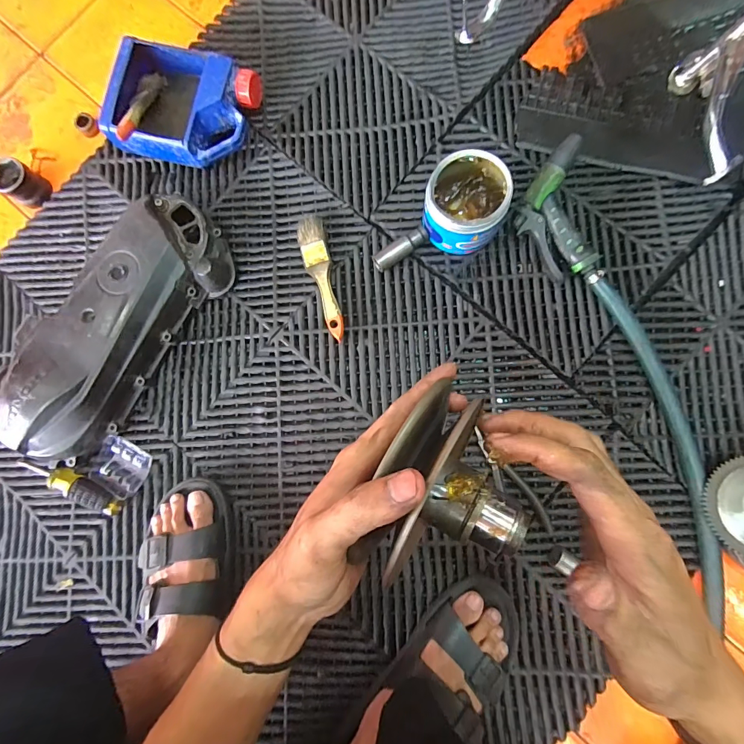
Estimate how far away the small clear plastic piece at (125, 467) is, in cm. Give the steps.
Edges: (98, 451), (145, 481)
True size parallel to the image plane ≈ 7.6 cm
Size in the image = √((145 - 98)² + (481 - 451)²) = 56 px
Focal length ≈ 390 px
Distance from the camera = focal length · true size / size in the image = 390 · 7.6 / 56 = 52.9 cm
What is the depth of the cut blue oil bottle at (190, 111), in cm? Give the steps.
Edges: (112, 67), (261, 103)
True size parallel to the image plane ≈ 21.8 cm
Size in the image = √((261 - 112)² + (103 - 67)²) = 153 px
Distance from the camera = focal length · true size / size in the image = 390 · 21.8 / 153 = 55.6 cm
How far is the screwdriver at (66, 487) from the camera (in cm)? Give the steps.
Edges: (21, 460), (113, 516)
True size parallel to the image plane ≈ 14.4 cm
Size in the image = √((113 - 21)² + (516 - 460)²) = 108 px
Distance from the camera = focal length · true size / size in the image = 390 · 14.4 / 108 = 52.0 cm
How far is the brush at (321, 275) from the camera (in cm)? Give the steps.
Edges: (309, 215), (335, 340)
True size parallel to the image plane ≈ 17.6 cm
Size in the image = √((335 - 309)² + (340 - 215)²) = 128 px
Distance from the camera = focal length · true size / size in the image = 390 · 17.6 / 128 = 53.6 cm
